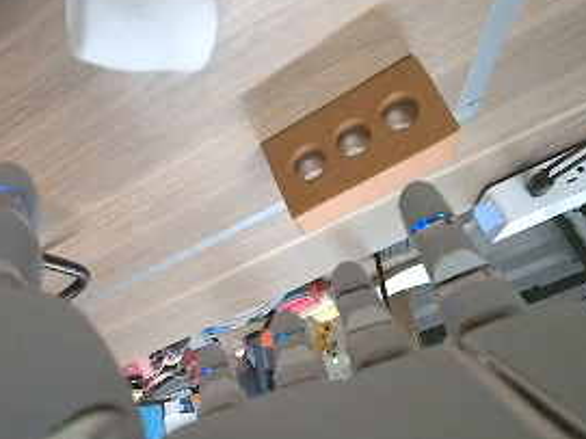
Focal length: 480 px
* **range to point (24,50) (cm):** 18
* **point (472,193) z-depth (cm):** 62
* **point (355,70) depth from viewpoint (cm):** 30
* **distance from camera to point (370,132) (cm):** 31
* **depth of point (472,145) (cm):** 49
